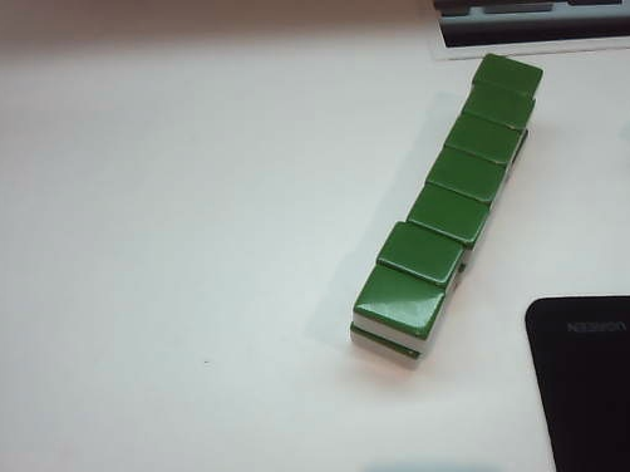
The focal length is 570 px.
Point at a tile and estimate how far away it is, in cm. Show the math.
Position in the image: (480, 137)
Edges: (453, 128), (517, 149)
Size in the image = sqrt((517 - 453)^2 + (149 - 128)^2) = 67 px
Actual size: about 4.4 cm
Distance from the camera = focal length * actual size / size in the image = 570 * 4.4 / 67 = 37.4 cm
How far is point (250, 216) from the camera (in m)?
0.388
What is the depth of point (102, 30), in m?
0.477
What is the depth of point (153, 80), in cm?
45.0
